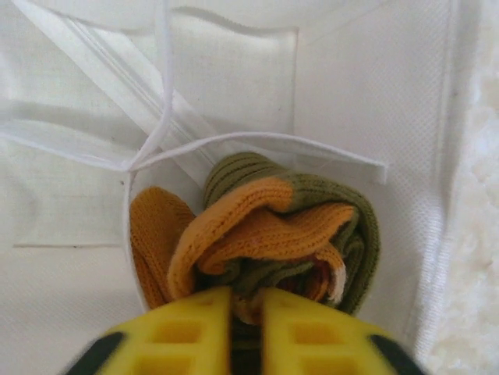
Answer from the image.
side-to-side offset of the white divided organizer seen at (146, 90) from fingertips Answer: Left 5.2 centimeters
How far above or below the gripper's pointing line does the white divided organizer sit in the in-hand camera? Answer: Up 4.9 centimeters
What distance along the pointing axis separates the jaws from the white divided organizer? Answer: Roughly 9.5 centimeters
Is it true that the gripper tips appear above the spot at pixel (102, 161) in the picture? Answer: No
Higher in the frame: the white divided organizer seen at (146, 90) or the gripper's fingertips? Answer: The white divided organizer seen at (146, 90)
